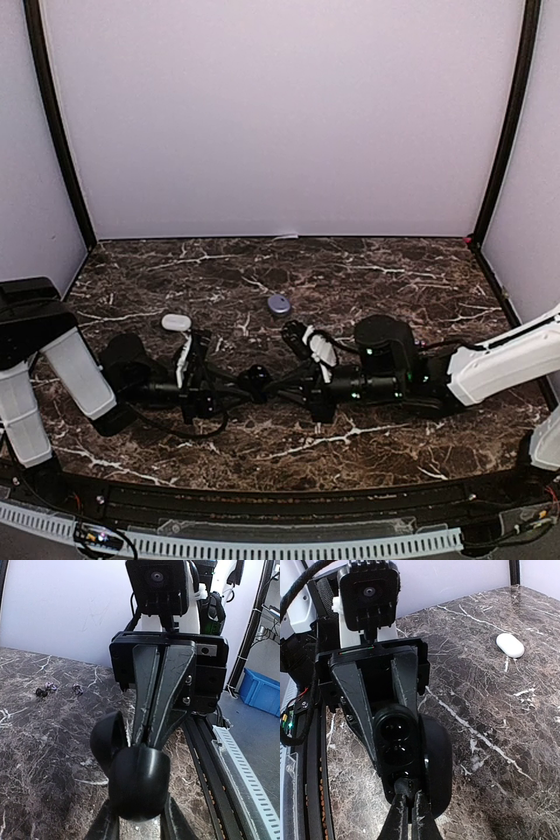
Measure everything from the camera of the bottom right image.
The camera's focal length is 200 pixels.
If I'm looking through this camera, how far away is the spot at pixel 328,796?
about 23.0cm

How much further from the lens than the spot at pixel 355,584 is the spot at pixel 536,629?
about 28.7cm

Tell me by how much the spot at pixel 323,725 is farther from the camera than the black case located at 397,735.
about 22.2cm

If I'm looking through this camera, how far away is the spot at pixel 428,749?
about 8.8cm

